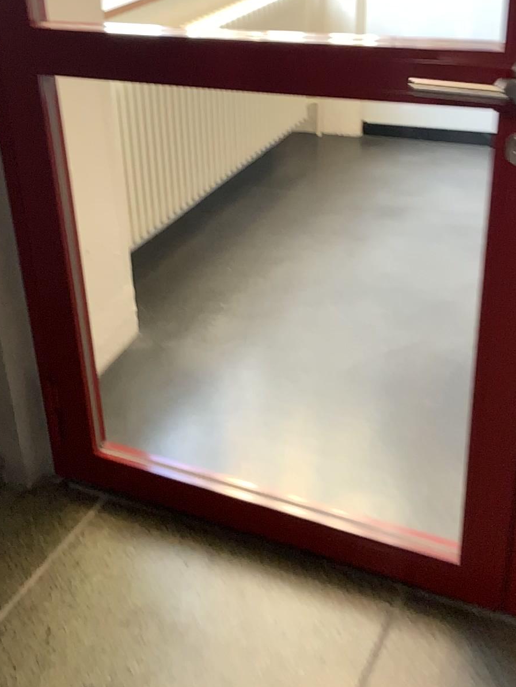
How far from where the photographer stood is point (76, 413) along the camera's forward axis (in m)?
2.14

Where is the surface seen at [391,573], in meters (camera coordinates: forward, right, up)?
(1.94, 0.27, -0.47)

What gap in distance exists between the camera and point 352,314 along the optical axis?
9.67 ft

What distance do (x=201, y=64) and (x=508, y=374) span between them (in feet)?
2.47

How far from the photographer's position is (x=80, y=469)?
221 cm

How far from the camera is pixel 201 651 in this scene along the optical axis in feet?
5.99

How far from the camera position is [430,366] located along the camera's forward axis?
269cm

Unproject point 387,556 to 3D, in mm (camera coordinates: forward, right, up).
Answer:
(1928, 262, -431)

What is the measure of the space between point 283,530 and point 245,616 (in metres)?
0.21

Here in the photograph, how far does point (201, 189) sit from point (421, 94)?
2.08 metres

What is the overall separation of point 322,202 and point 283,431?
155 cm

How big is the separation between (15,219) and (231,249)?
1.54m

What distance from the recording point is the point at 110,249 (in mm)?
2649

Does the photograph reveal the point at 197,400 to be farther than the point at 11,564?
Yes

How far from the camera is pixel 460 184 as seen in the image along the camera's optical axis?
390cm

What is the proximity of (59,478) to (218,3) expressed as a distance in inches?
87.2

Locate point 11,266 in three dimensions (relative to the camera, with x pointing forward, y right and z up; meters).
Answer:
(1.97, -0.53, 0.17)

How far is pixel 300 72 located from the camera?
1.49 meters

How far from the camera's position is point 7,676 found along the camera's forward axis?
1779 millimetres
